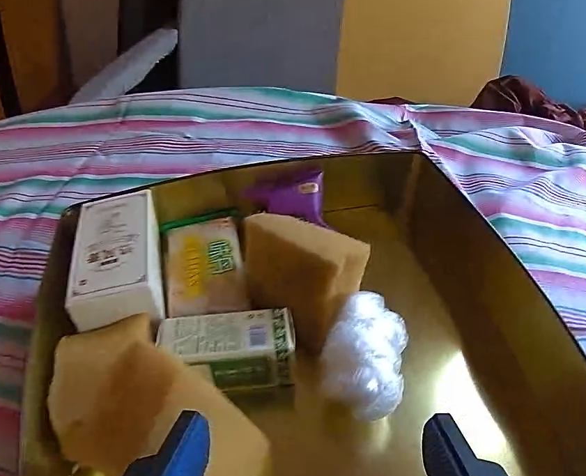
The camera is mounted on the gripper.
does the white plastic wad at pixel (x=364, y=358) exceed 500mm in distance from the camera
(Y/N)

N

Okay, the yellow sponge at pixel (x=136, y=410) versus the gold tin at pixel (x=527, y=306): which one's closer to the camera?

the yellow sponge

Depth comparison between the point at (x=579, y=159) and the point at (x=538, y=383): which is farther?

the point at (x=579, y=159)

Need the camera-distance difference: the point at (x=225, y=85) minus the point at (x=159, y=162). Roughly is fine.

566mm

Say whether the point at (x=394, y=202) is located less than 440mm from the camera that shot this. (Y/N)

Y

